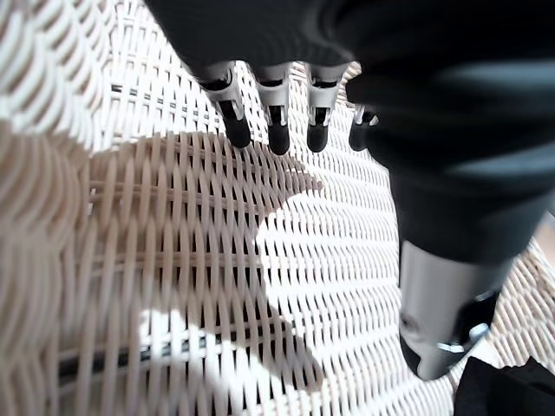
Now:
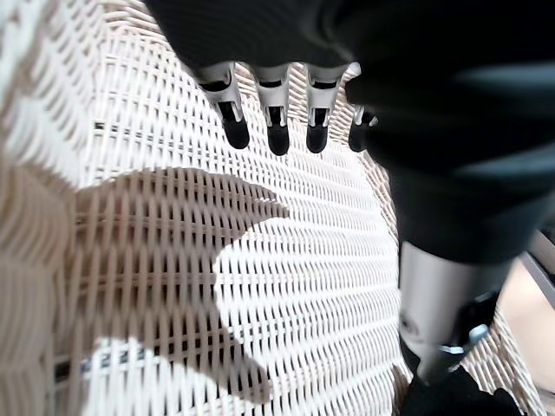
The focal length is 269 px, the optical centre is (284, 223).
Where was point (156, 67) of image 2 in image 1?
hidden
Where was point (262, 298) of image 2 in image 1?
[300, 285]
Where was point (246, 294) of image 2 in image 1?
[286, 280]
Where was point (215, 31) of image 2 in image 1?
on the gripper
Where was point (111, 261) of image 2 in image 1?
[132, 236]
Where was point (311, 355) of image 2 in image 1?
[362, 352]
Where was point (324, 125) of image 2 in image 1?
on the gripper
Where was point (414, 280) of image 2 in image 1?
on the gripper
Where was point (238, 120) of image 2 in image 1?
on the gripper
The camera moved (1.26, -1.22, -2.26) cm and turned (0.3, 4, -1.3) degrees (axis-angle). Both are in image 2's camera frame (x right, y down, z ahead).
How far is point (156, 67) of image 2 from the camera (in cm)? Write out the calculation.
Same point in image 1: hidden, so can't triangulate
Depth by eye ≈ 18.9 cm
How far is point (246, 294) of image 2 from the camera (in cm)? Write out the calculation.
Same point in image 1: (286, 280)
Lens distortion: small
With the camera's turn undone = (286, 280) rotated by (-0.3, -4, 1.3) degrees = (266, 281)
Disparity in x = 266 − 246 = 20 px
Pixels from centre = 266 − 284 = -18 px
Depth = (focal length × move right − pixels from centre × move ahead) / disparity = (269 × 1.26 − (-18) × (-2.26)) / 20 = (338.94 − 40.68) / 20 = 298.26 / 20 = 14.9 cm
